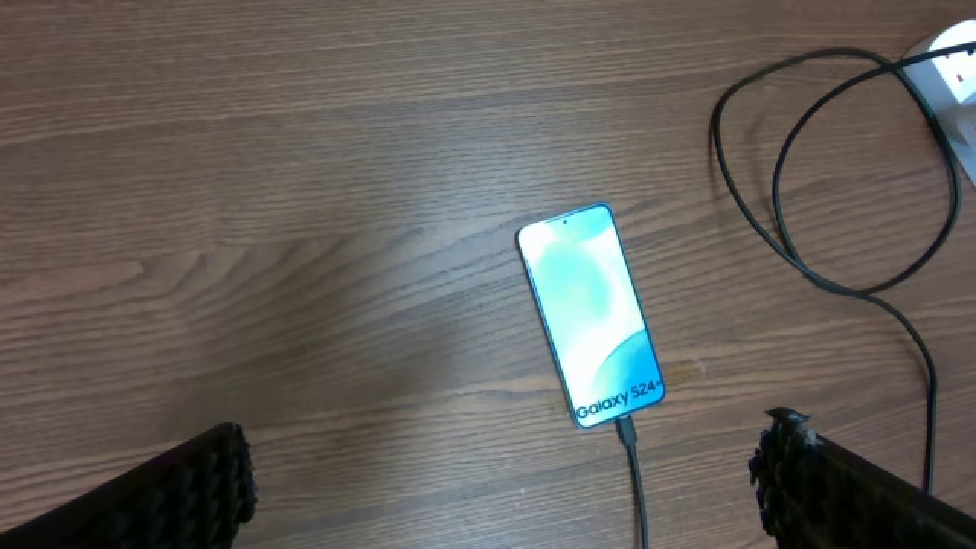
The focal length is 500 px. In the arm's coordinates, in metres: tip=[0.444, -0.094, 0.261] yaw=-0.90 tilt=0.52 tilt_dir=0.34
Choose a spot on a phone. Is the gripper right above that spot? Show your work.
Phone: pixel (571, 246)
Spot straight below the gripper: (419, 333)
Error right in the picture ≈ 0.111 m
Error up in the picture ≈ 0.065 m
Picture right, in the arm's axes = (cos(yaw), sin(yaw)) = (cos(-0.90), sin(-0.90)) = (0.622, -0.783)
Picture up, in the arm's axes = (-sin(yaw), cos(yaw)) = (0.783, 0.622)
Move = error right × picture right + error up × picture up = 0.111 × (0.622, -0.783) + 0.065 × (0.783, 0.622) = (0.120, -0.046) m
Target = tip + move = (0.444, -0.094) + (0.120, -0.046) = (0.564, -0.140) m
Length of the move = √(0.120² + (-0.046)²) = 0.129 m
Lined up (within 0.02 m)? 0.129 ≥ 0.02, so no
